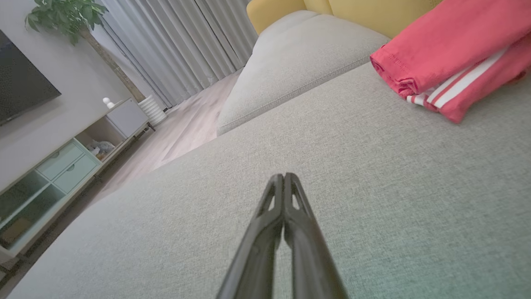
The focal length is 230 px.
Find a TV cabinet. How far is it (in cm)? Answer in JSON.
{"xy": [52, 167], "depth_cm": 169.5}
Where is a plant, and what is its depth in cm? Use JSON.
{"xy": [68, 3], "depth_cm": 226.7}
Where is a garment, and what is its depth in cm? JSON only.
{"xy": [467, 46], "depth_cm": 19.5}
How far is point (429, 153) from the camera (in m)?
0.18
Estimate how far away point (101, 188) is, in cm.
202.6
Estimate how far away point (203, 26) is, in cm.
313.1
